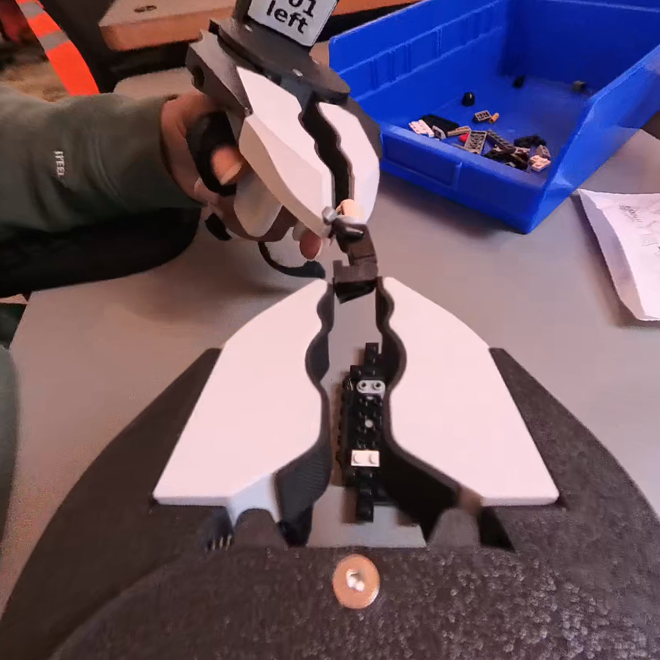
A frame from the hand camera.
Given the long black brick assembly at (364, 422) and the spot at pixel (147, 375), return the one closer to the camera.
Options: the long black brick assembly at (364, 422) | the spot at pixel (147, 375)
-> the long black brick assembly at (364, 422)
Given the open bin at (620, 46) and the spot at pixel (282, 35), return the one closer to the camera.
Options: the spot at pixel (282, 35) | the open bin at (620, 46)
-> the spot at pixel (282, 35)
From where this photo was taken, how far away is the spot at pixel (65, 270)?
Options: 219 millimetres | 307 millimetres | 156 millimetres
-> 307 millimetres
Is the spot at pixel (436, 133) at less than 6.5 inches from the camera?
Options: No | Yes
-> No
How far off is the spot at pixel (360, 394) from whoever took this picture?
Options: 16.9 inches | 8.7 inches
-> 8.7 inches
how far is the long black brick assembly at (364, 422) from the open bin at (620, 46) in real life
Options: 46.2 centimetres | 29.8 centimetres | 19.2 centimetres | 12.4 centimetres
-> 46.2 centimetres
